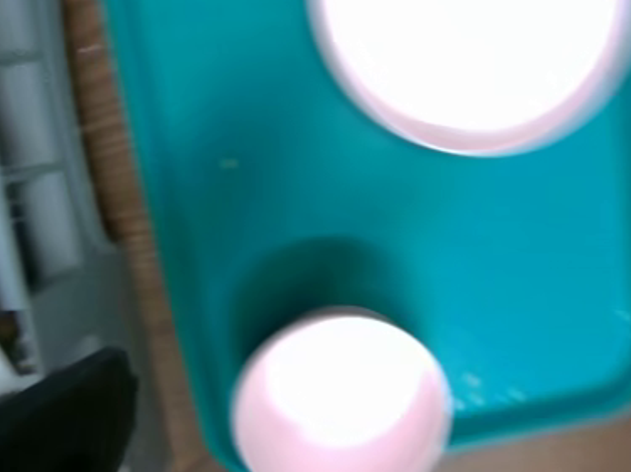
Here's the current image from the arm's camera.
Along the approach direction, how far must the gripper still advance to reach the pink bowl @ (340,415) in m? No need to be exact. Tell me briefly. 0.16 meters more.
Where does the pink bowl @ (340,415) lie vertically with respect to the gripper's line of approach, according to the wrist camera in m? No need to be exact. Tell me briefly. Just 0.20 meters down.
Would you need to slide right to line up with the pink bowl @ (340,415)? No.
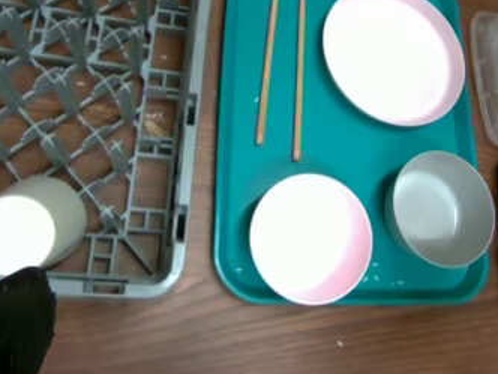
Along the approach direction, how far must the gripper still advance to reach the pink bowl @ (311,233) in m? No need to be exact. Tell me briefly. 0.31 meters more.
Would you need to slide right to line up with the pink bowl @ (311,233)? Yes.
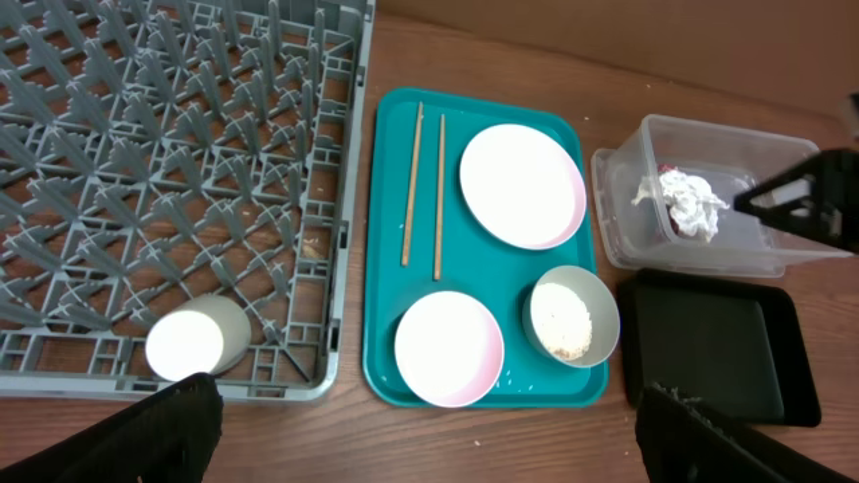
Along the approach direction, how far must the gripper still advance to reach the pink bowl @ (448,344) in m? No need to be exact. Tell me briefly. 0.31 meters more.
Would you need to slide right to line up with the pink bowl @ (448,344)? Yes.
